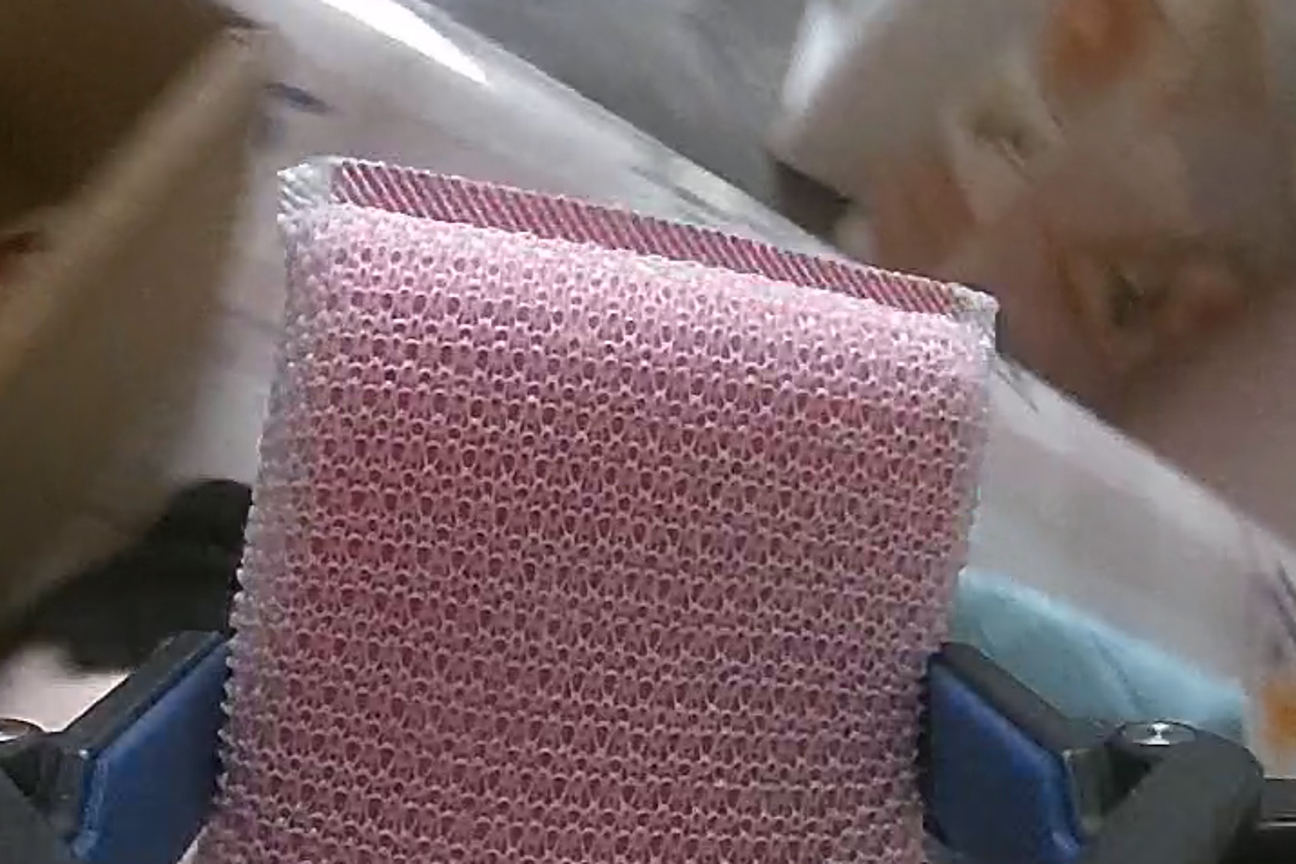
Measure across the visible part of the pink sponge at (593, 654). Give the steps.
True span ≈ 6.4 cm
Edge pixels: (240, 602), (918, 702)
Apparent span = √((918 - 240)² + (702 - 602)²) = 685 px
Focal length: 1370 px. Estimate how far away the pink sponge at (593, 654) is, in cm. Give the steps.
Depth = focal length · true span / apparent span = 1370 · 6.4 / 685 = 12.8 cm
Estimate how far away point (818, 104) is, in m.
1.015
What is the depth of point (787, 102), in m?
1.116
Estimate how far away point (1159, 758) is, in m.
0.093
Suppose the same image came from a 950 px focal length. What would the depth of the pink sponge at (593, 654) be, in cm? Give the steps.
Depth = focal length · true span / apparent span = 950 · 6.4 / 685 = 8.9 cm
